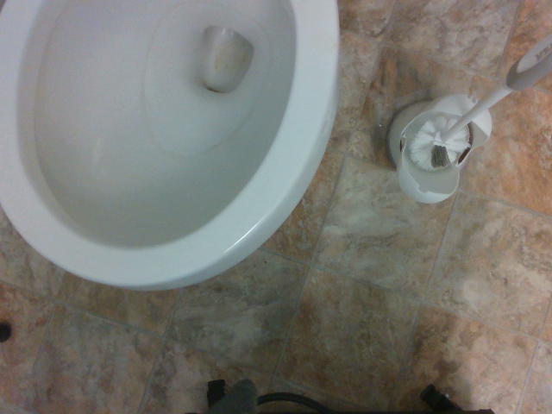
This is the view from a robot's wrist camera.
**whats closer to the camera the surface at (527, 78) or the surface at (373, 385)**
Should be the surface at (527, 78).

**Can you tell how far the surface at (93, 225) is from the camera?**
That's 55.8 cm.

**Distance of the surface at (482, 124) from the lens?**
Estimated at 70.3 cm.

**What is the distance between the surface at (141, 243) and the surface at (93, 225), measured point to point?**
They're about 6.2 cm apart.

**Of the surface at (120, 337) and the surface at (141, 243), is the latter farther from the camera? Write 1 for yes and 0 for no.**
0

